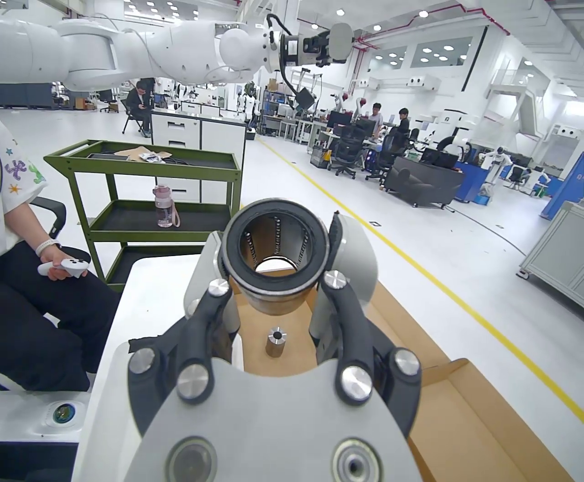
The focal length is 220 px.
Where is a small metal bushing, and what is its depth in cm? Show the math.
Location: (276, 337)
Edges: (272, 357), (279, 327)
Span in the image = sqrt((279 - 272)^2 + (357 - 327)^2) = 31 px
True span: about 6.3 cm
Depth = focal length * true span / span in the image = 220 * 6.3 / 31 = 44.7 cm
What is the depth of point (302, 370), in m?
0.43
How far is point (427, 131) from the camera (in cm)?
349.6
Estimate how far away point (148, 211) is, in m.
1.19
